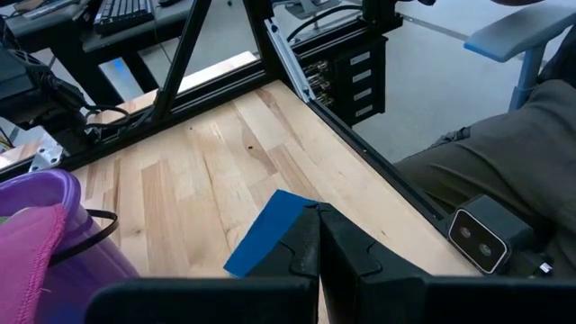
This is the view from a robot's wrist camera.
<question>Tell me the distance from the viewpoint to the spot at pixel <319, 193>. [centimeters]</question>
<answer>Roughly 33.7 cm.</answer>
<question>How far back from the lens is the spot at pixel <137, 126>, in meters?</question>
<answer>0.497 m from the camera.</answer>
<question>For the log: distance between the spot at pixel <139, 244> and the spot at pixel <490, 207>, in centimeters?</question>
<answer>The distance is about 35.9 cm.</answer>
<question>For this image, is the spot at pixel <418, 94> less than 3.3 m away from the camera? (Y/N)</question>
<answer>Y</answer>
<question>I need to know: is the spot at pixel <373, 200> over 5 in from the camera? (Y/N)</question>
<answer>Y</answer>
